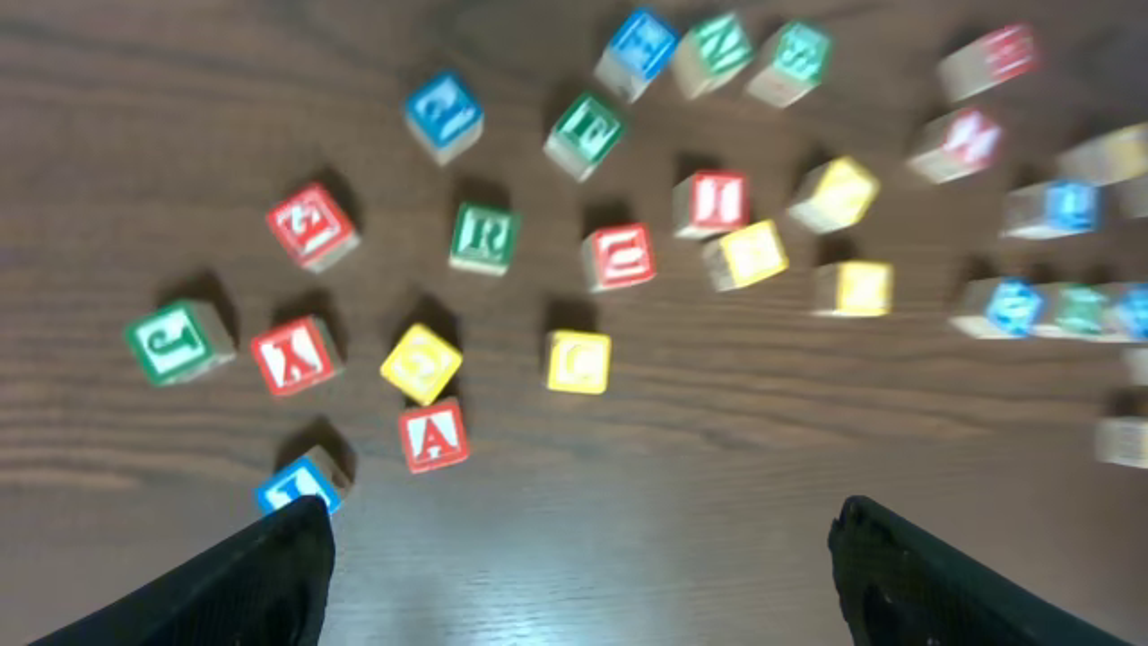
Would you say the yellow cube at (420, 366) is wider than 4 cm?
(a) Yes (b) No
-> b
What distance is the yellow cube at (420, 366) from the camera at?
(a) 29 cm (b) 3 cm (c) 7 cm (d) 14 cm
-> a
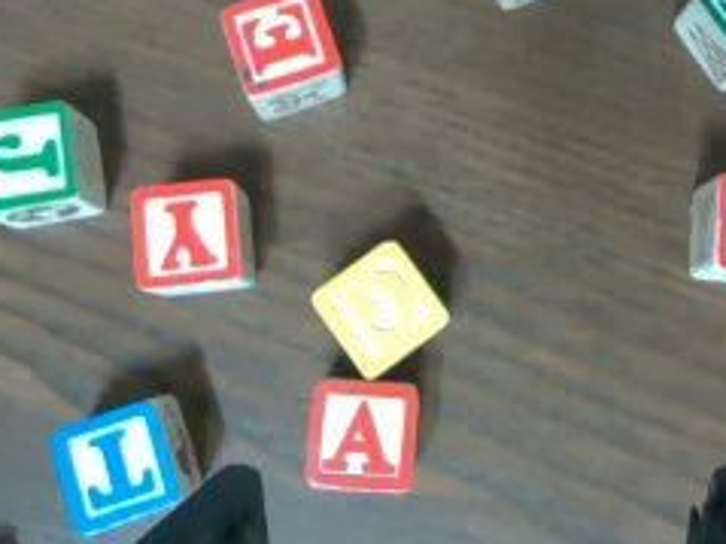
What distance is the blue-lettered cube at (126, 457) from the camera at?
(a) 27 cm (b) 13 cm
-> a
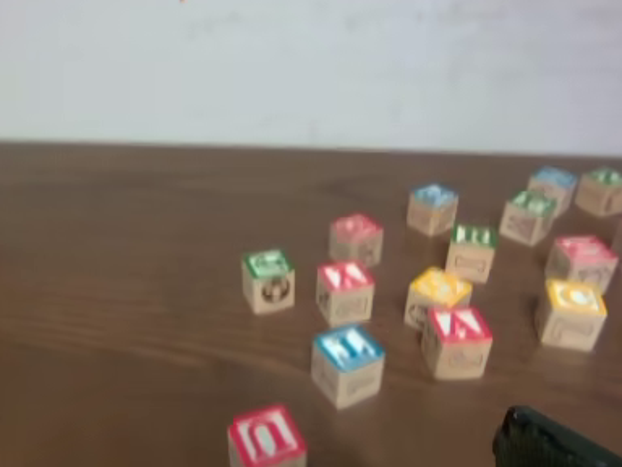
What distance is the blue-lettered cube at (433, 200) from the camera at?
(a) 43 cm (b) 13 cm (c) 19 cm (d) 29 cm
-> a
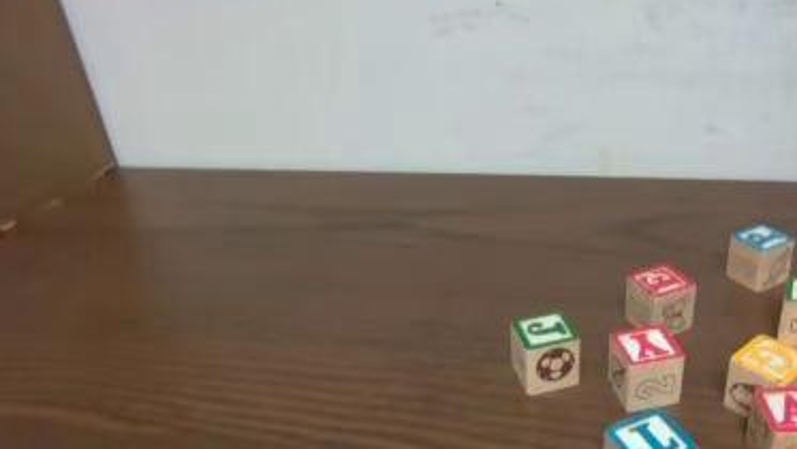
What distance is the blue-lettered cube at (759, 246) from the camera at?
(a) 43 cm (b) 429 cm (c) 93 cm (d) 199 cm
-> a
